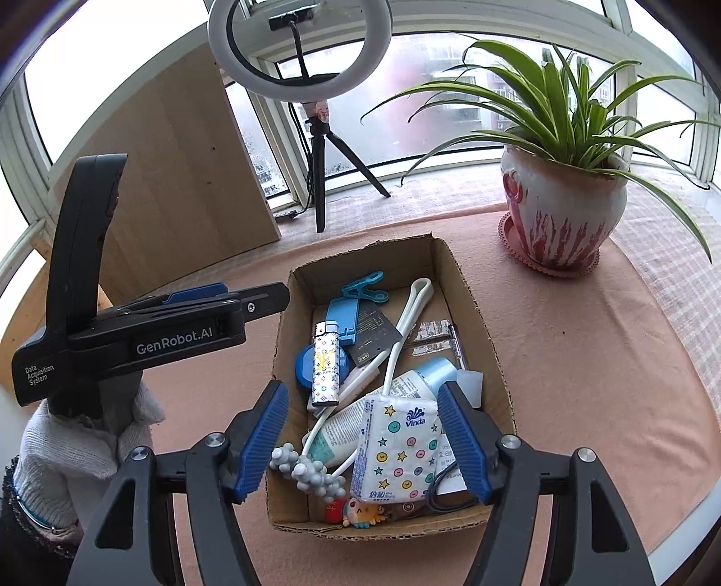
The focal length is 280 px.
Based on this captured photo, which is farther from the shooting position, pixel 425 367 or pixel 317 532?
pixel 425 367

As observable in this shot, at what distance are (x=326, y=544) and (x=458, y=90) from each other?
37.6 centimetres

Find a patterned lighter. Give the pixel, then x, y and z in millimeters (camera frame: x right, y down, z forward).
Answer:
(325, 369), at (-31, 47, 230)

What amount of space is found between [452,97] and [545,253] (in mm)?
400

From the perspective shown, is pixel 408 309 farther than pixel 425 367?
Yes

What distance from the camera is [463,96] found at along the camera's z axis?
1.366 feet

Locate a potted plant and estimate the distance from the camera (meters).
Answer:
(563,203), 0.197 meters

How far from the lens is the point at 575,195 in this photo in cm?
18.4

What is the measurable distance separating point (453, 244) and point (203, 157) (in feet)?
1.409

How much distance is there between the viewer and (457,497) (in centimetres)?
17.1

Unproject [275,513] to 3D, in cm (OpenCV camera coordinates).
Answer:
(-6.0, 14.0, 15.1)

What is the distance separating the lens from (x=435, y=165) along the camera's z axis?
50.9 cm

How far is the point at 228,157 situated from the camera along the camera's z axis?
372 mm

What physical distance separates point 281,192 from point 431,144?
34.5cm

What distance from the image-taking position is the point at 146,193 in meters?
0.382

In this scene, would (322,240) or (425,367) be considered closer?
(425,367)

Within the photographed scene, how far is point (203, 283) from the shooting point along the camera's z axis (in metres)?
0.465

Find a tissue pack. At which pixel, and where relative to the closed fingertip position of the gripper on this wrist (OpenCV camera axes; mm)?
[397, 450], offset (21, 51, 32)

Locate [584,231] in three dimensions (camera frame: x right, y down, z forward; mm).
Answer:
(223, -83, 205)

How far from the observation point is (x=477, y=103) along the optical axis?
8.62 inches

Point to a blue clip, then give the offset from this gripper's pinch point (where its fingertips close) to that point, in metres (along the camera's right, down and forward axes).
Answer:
(362, 284), offset (-0.001, -0.068, 0.174)

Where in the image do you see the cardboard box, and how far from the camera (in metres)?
[477,315], 0.208 metres
